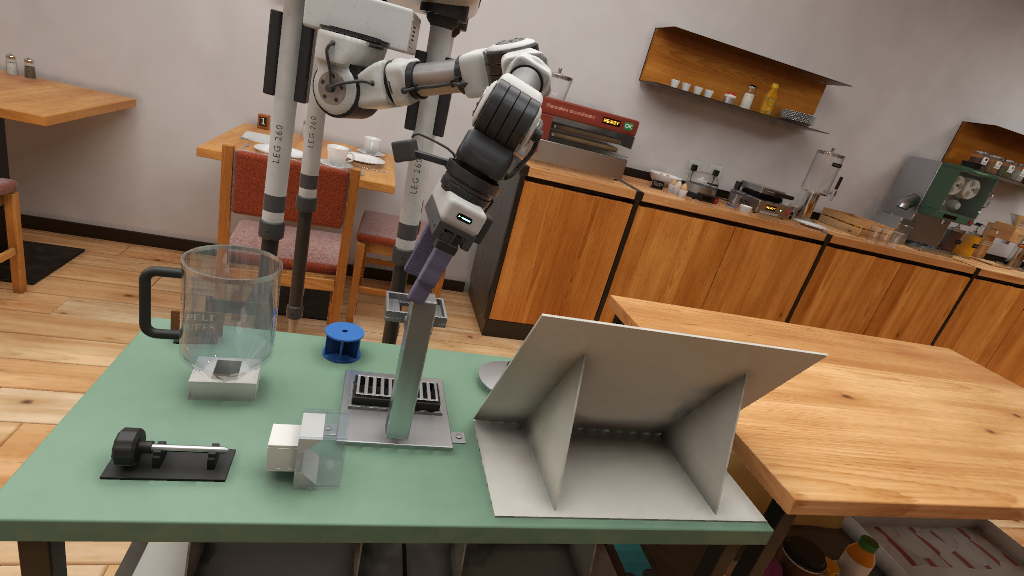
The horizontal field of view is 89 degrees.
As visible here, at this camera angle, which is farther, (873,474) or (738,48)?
(738,48)

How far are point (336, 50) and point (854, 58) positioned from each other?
343.1 centimetres

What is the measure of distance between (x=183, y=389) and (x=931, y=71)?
171.76 inches

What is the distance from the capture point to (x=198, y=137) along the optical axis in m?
2.633

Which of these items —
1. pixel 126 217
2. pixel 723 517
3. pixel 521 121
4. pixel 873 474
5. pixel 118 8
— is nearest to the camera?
pixel 521 121

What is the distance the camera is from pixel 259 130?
99.61 inches

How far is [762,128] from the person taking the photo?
10.702ft

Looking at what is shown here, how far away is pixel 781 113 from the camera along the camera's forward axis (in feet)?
10.556

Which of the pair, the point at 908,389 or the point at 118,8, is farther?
the point at 118,8

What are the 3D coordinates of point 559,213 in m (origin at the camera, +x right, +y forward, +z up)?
(0.236, 2.606, 0.371)

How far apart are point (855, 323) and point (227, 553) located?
3.626m

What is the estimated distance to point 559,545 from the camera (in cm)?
108.6

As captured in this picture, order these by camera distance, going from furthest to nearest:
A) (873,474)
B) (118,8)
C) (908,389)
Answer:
1. (118,8)
2. (908,389)
3. (873,474)

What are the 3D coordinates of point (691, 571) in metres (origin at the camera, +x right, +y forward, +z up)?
(0.364, 1.062, -0.574)

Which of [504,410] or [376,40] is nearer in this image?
[504,410]

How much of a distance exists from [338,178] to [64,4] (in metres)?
1.700

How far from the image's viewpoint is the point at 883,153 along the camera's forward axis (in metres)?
3.523

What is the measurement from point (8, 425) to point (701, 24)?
343.8 centimetres

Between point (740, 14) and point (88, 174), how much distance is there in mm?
3542

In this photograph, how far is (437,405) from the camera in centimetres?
79.6

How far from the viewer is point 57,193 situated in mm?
2603

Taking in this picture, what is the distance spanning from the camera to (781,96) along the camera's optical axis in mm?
3172

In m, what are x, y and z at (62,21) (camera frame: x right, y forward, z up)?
(-2.004, 2.337, 1.188)
